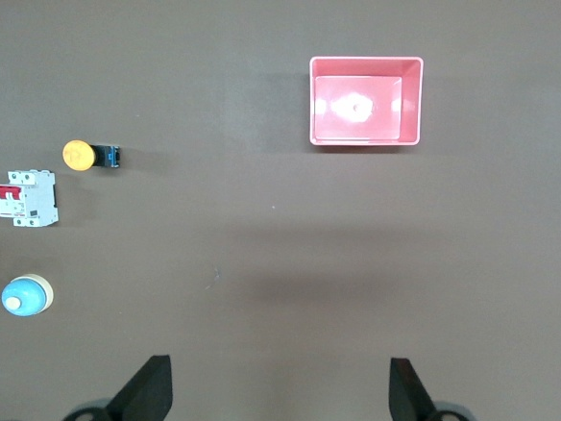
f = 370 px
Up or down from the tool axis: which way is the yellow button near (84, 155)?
Up.
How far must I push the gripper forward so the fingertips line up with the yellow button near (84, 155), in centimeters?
Approximately 33.1 centimeters.
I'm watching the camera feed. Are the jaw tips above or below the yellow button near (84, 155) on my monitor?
Below.
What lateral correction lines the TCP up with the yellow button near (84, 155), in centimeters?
Left 27.7 centimeters.
